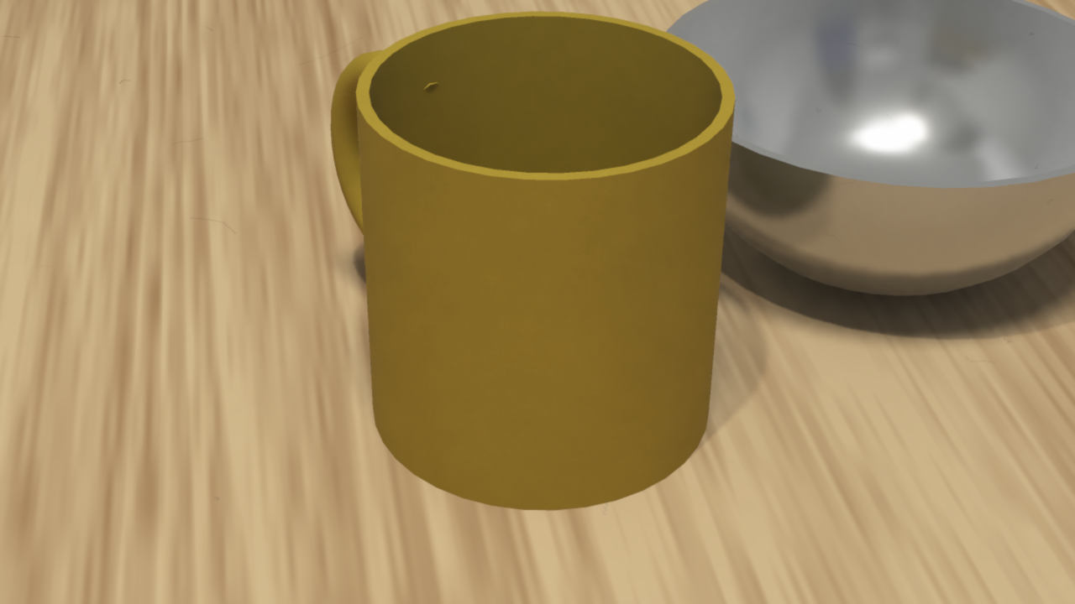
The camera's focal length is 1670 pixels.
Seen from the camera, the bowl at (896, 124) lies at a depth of 539 millimetres.
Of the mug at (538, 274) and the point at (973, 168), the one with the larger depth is the point at (973, 168).
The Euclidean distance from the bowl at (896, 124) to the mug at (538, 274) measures 215 millimetres.
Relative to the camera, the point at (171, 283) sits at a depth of 484 millimetres.
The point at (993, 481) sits 413 millimetres from the camera.
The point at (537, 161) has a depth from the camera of 445 millimetres.
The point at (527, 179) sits 352 millimetres from the camera.
